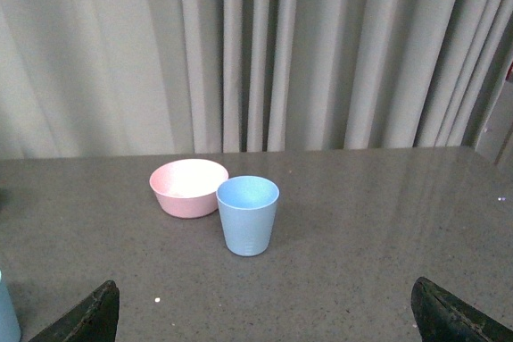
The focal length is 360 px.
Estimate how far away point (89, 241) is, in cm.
48.5
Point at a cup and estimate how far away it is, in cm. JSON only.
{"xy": [247, 198], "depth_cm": 46.9}
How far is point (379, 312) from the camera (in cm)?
37.9
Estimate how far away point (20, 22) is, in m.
0.572
